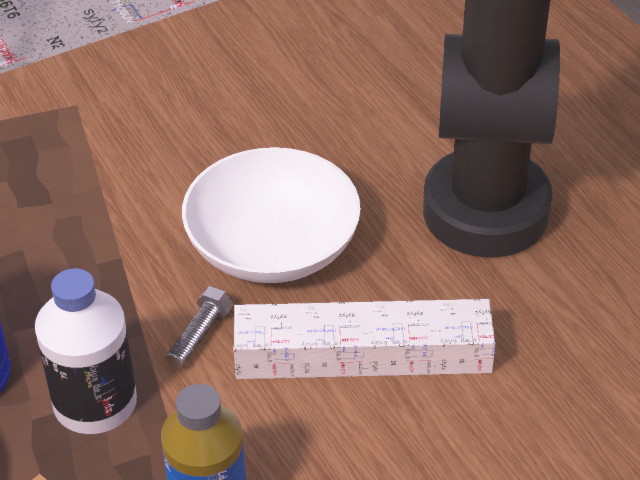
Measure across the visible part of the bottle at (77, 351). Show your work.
Actual size ≈ 6.3 cm
Edge pixels: (41, 358), (128, 343)
Size in pixels = √((128 - 41)² + (358 - 343)²) = 88 px
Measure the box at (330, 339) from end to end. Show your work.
Actual size ≈ 20.0 cm
Edge pixels: (234, 342), (493, 335)
Size in pixels = √((493 - 234)² + (342 - 335)²) = 259 px
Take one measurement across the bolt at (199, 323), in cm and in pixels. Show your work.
Actual size ≈ 7.6 cm
Edge pixels: (169, 364), (224, 291)
Size in pixels = √((224 - 169)² + (364 - 291)²) = 91 px
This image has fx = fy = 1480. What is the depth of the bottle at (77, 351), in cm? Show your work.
Depth = focal length × actual size / size in pixels = 1480 × 6.3 / 88 = 106.0 cm
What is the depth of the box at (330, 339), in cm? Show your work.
Depth = focal length × actual size / size in pixels = 1480 × 20.0 / 259 = 114.3 cm
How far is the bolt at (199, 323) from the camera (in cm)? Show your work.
Depth = focal length × actual size / size in pixels = 1480 × 7.6 / 91 = 123.6 cm
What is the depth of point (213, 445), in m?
1.004
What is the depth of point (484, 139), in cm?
118.3
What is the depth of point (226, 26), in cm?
147.4
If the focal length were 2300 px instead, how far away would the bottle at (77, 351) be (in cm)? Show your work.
Depth = focal length × actual size / size in pixels = 2300 × 6.3 / 88 = 164.7 cm
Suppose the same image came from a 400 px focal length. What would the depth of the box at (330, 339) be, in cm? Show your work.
Depth = focal length × actual size / size in pixels = 400 × 20.0 / 259 = 30.9 cm
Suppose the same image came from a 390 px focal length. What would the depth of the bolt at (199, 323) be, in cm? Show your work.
Depth = focal length × actual size / size in pixels = 390 × 7.6 / 91 = 32.6 cm
